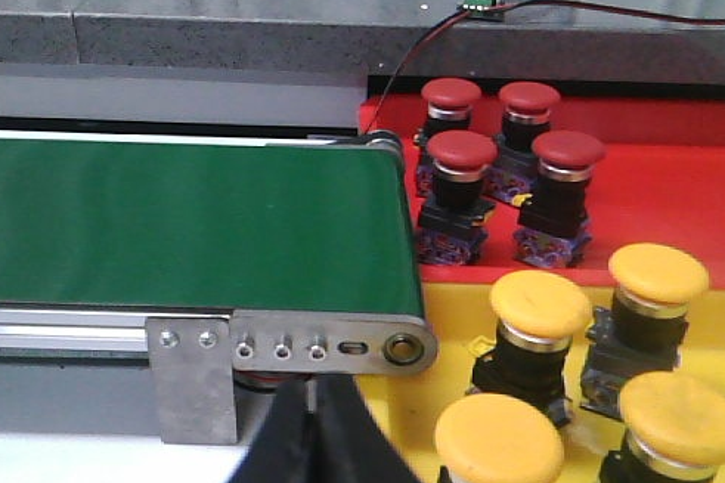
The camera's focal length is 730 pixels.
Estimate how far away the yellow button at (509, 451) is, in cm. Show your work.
Actual size ≈ 3.7 cm
Opposite edges: (447, 408), (552, 481)
Apparent size = √((552 − 447)² + (481 − 408)²) = 128 px
Distance from the camera = focal length × actual size / apparent size = 730 × 3.7 / 128 = 21.1 cm
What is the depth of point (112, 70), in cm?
56.5
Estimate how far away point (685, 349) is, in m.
0.373
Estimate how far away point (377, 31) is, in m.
0.530
